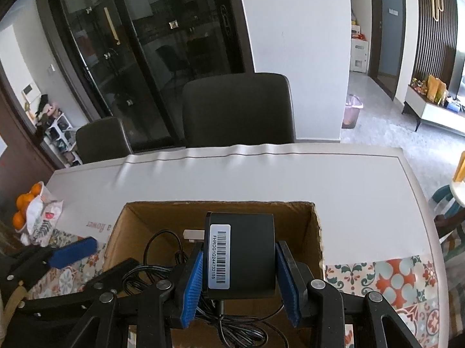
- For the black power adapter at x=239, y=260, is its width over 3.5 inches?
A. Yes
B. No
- B
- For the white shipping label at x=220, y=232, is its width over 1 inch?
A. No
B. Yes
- A
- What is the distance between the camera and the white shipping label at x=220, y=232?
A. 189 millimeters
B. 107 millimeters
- B
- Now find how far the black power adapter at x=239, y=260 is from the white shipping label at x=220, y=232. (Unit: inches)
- 0.7 inches
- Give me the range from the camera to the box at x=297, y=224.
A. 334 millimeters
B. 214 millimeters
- B
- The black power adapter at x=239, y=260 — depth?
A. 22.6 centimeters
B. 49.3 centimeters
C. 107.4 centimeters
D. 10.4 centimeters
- D
